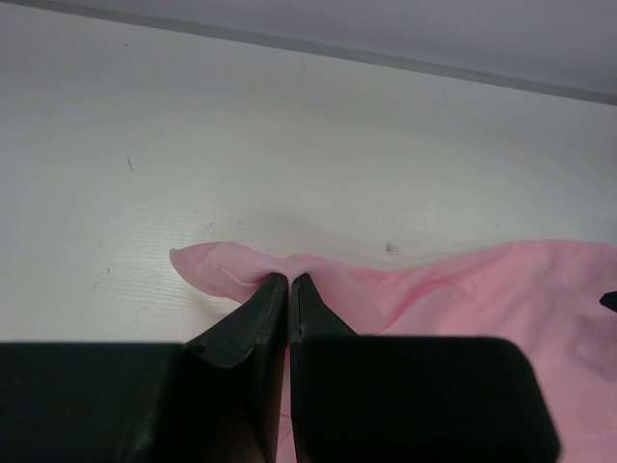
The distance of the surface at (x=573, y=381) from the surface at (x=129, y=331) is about 0.451 m.
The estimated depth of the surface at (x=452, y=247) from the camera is 0.426 m.
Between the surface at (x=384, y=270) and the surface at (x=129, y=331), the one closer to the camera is the surface at (x=129, y=331).
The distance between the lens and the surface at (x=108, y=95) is 0.418 m.
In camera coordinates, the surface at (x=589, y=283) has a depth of 0.438 m.
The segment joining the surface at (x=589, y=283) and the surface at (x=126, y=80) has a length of 0.588 m.
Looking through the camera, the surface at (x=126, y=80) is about 0.428 m away.
